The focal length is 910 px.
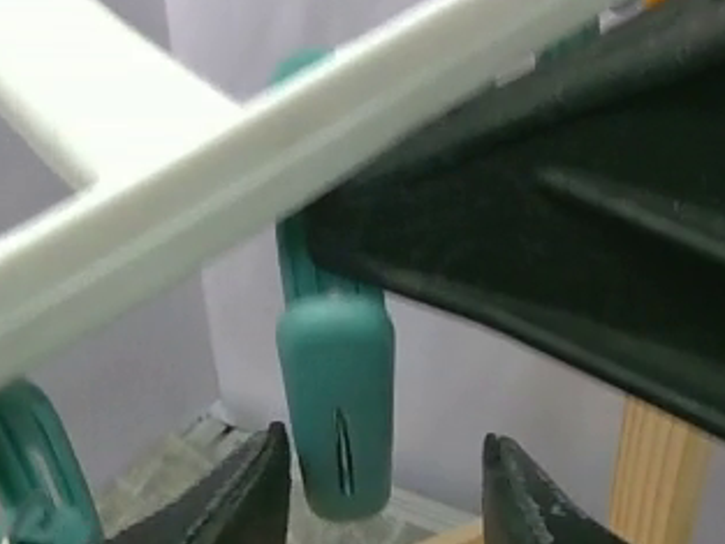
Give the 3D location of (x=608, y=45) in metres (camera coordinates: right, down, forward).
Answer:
(0.033, -0.030, 0.121)

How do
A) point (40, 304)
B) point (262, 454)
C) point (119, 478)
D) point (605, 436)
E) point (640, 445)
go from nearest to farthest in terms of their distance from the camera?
point (40, 304) → point (262, 454) → point (640, 445) → point (605, 436) → point (119, 478)

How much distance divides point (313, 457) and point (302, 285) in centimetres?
2.7

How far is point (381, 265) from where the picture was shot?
129 millimetres

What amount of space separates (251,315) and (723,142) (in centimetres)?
64.1

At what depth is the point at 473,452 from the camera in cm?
66.2

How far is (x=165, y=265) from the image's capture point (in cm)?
11.4

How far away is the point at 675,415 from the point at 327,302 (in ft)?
0.170

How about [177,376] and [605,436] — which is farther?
[177,376]

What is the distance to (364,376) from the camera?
134 mm

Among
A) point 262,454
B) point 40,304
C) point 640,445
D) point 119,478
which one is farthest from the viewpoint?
point 119,478

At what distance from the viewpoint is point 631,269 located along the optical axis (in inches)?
4.81

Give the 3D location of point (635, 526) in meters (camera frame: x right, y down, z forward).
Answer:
(0.135, 0.126, 0.431)

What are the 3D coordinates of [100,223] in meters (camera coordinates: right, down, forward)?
(-0.030, -0.005, 0.108)

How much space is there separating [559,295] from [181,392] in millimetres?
672

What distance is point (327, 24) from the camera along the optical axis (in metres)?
0.584

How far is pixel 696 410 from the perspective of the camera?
4.75 inches

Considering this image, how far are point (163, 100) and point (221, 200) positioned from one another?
20 millimetres

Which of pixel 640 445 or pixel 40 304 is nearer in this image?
pixel 40 304

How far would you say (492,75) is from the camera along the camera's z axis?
0.419 ft

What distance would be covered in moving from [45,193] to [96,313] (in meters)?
0.533

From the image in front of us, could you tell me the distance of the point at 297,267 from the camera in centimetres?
13.5
